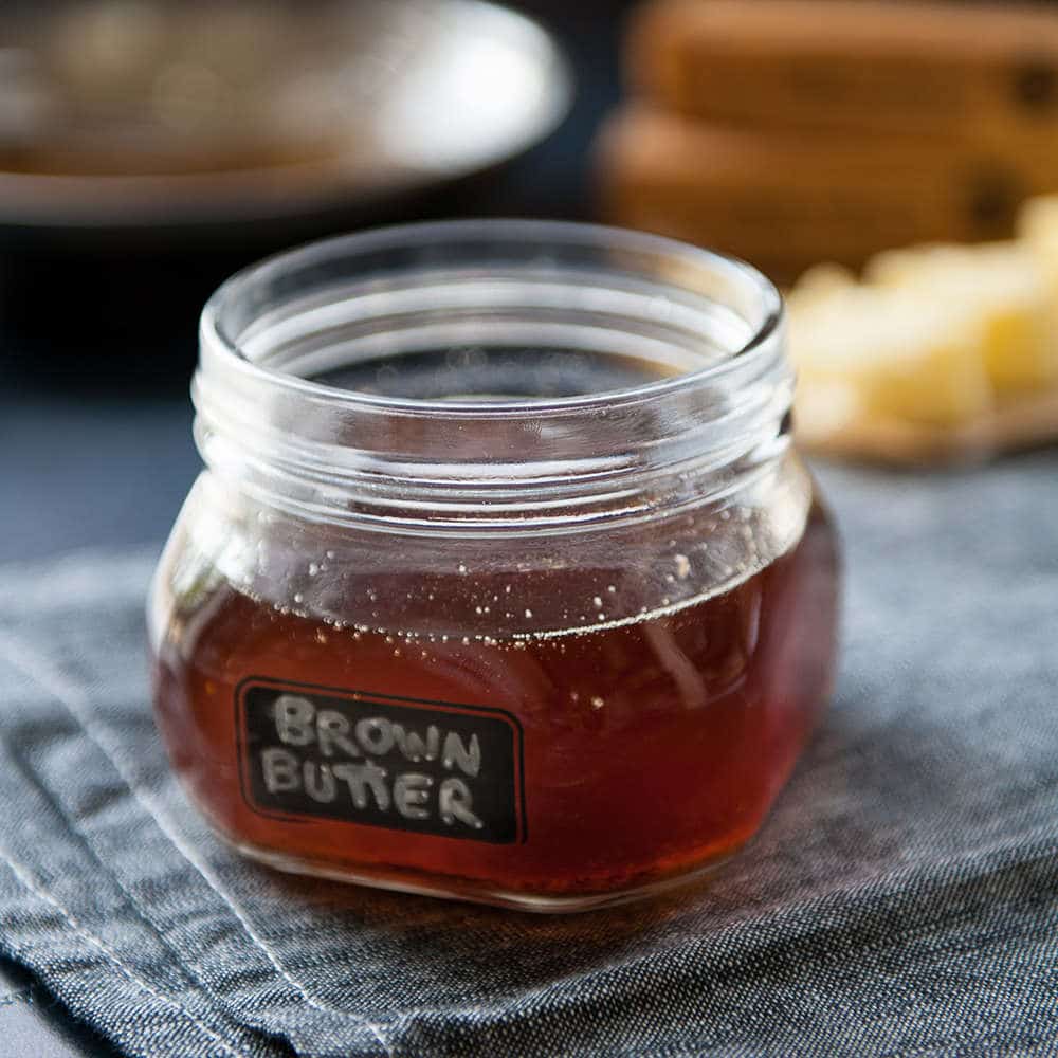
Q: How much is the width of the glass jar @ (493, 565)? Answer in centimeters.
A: Approx. 8.0 centimeters
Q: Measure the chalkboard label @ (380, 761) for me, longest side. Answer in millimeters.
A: Approx. 34 millimeters
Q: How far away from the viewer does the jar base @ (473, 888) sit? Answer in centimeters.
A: Approx. 30.4 centimeters
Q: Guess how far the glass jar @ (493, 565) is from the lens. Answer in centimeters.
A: Approx. 29.5 centimeters
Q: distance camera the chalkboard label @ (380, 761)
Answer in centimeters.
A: Approx. 29.7 centimeters
